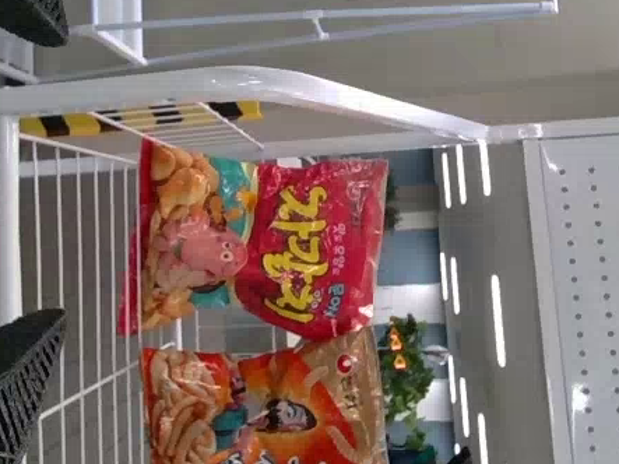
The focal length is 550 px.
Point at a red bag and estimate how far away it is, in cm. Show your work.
Position in the image: (292, 246)
Endpoints: (141, 238), (378, 257)
Span in pixels = √((378 − 141)² + (257 − 238)²) = 238 px
Real span ≈ 20.3 cm
Depth = focal length × real span ÷ span in pixels = 550 × 20.3 ÷ 238 = 46.9 cm
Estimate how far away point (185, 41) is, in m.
1.667
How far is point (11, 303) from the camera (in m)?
0.304
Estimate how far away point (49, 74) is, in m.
1.728
